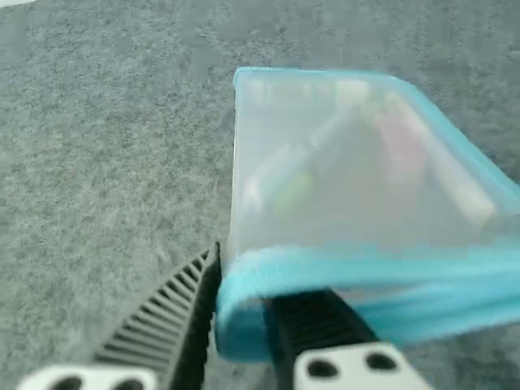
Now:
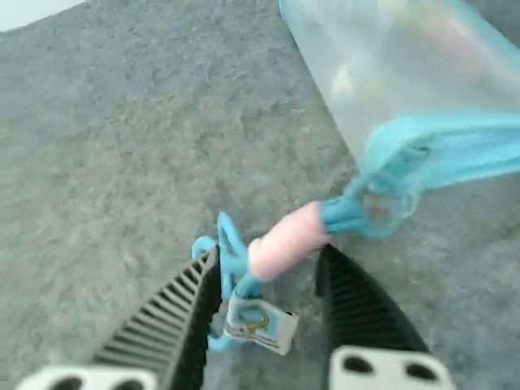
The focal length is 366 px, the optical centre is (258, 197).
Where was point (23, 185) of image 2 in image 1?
[64, 155]
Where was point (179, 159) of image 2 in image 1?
[225, 161]
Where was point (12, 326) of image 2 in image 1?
[36, 296]
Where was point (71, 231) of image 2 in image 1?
[107, 212]
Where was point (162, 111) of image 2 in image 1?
[214, 108]
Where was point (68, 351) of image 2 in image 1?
[89, 332]
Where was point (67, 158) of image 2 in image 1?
[112, 137]
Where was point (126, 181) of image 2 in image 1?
[168, 172]
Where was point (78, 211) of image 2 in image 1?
[116, 193]
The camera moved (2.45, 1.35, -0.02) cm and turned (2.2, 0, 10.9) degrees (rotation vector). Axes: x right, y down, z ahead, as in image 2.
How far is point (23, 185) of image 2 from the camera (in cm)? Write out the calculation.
Same point in image 1: (64, 155)
Lens distortion: small
With the camera's turn undone = (64, 155) rotated by (-2.2, 0, -10.9) degrees = (61, 206)
Shift in x = 61 - 23 = 38 px
Pixels from centre = 61 - 258 = -197 px
Depth = (focal length * move right - pixels from centre * move ahead) / shift = (366 * 2.45 - (-197) * (-0.02)) / 38 = (896.7 - 3.94) / 38 = 892.76 / 38 = 23.5 cm
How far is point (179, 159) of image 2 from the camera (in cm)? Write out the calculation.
Same point in image 1: (225, 161)
Lens distortion: small
With the camera's turn undone = (225, 161) rotated by (-2.2, 0, -10.9) degrees = (220, 182)
Shift in x = 220 - 179 = 41 px
Pixels from centre = 220 - 258 = -38 px
Depth = (focal length * move right - pixels from centre * move ahead) / shift = (366 * 2.45 - (-38) * (-0.02)) / 41 = (896.7 - 0.76) / 41 = 895.94 / 41 = 21.9 cm
